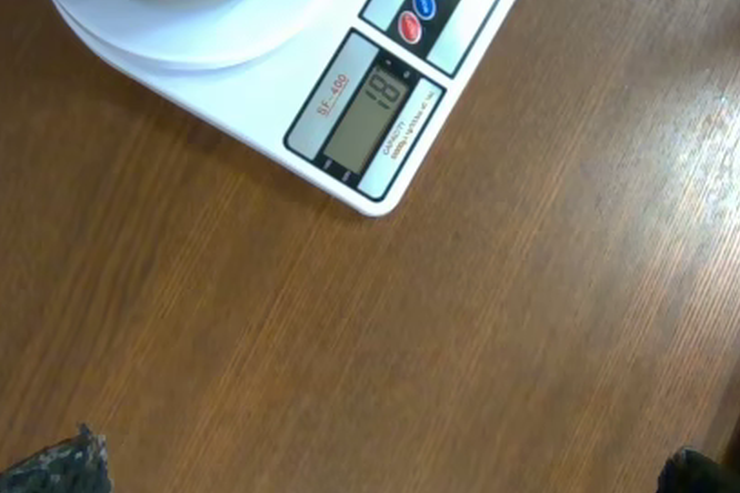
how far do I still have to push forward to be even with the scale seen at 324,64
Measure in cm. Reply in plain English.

I'd say 22.6 centimeters.

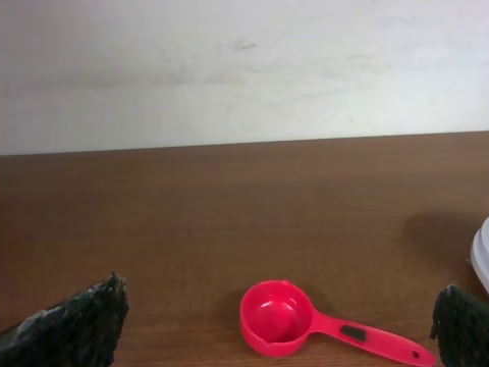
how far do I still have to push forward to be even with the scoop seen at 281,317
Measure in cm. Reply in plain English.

I'd say 13.2 centimeters.

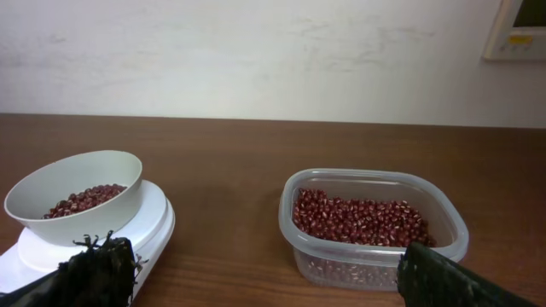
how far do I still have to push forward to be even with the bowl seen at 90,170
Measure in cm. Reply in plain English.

I'd say 21.8 centimeters.

